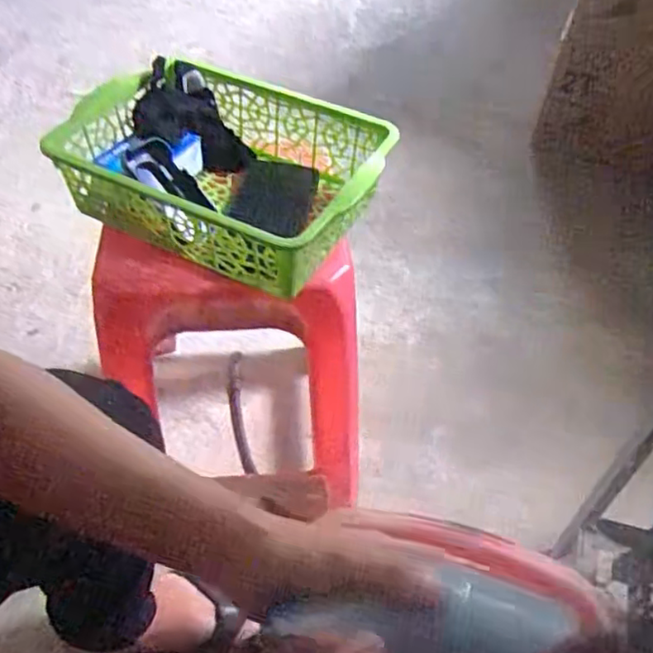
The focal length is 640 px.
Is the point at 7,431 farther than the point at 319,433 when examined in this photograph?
No

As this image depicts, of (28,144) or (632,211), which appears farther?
(28,144)

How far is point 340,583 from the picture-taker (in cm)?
34.5

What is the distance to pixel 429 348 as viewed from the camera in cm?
115.9

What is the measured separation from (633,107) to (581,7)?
0.260 meters

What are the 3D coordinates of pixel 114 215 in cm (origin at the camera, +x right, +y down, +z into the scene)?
(-20.9, -11.0, 63.2)

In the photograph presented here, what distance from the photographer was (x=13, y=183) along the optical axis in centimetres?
158.8

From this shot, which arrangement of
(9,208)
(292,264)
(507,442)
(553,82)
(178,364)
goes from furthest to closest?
(553,82), (9,208), (178,364), (507,442), (292,264)

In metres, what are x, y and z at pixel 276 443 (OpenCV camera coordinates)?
(-0.084, 0.195, 1.069)

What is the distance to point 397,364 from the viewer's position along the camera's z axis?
1.130 metres

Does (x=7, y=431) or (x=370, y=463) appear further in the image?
(x=370, y=463)

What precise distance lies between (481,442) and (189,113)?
2.122 ft

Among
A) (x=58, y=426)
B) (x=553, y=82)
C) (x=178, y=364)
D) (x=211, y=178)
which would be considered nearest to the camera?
(x=58, y=426)

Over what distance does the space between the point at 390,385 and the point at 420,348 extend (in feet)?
0.354

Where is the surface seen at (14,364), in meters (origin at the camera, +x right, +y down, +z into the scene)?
(-0.202, 0.024, 0.413)

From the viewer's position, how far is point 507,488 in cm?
97.4

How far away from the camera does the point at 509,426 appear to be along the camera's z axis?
1.025m

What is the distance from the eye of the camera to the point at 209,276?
62.1cm

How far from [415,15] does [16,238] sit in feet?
4.893

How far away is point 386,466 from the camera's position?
1017 millimetres

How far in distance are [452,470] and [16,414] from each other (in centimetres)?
72.7

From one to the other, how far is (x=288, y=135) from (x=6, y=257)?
841mm

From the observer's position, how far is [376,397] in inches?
42.06
